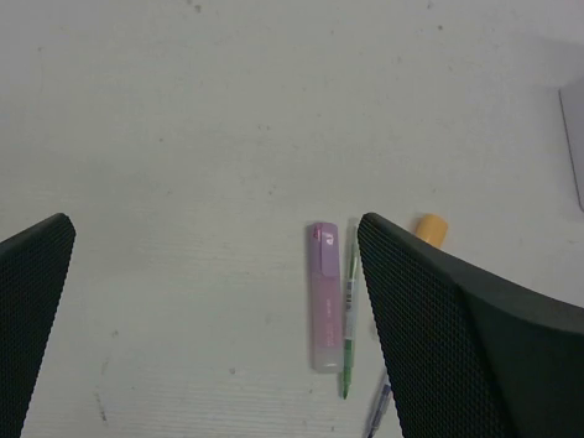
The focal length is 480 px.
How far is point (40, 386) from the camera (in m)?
0.329
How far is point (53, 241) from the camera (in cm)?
13.8
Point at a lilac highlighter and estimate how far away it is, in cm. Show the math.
Position in the image: (324, 253)
Opposite edges: (323, 223), (328, 371)
Size in pixels = sqrt((328 - 323)^2 + (371 - 223)^2) = 148 px
Actual size ≈ 11.6 cm
Depth = focal length * actual size / size in pixels = 480 * 11.6 / 148 = 37.6 cm
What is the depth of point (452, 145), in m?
0.471
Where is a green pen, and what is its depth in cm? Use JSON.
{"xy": [349, 323], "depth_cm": 39.1}
